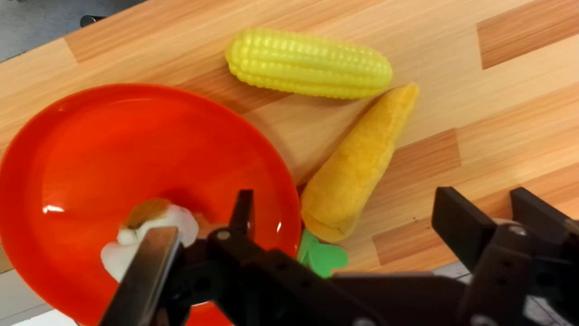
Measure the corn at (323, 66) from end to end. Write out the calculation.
Real size ~ 9.0 cm
Opposite edges: (225, 52), (391, 77)
Apparent size = sqrt((391 - 225)**2 + (77 - 52)**2) = 168 px
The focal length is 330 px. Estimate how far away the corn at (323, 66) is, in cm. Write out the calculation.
Distance from the camera = focal length * real size / apparent size = 330 * 9.0 / 168 = 17.7 cm
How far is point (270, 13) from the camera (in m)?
0.187
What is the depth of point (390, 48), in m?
0.198
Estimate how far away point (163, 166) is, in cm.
21.5
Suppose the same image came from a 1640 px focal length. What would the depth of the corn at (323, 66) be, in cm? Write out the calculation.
Distance from the camera = focal length * real size / apparent size = 1640 * 9.0 / 168 = 87.9 cm
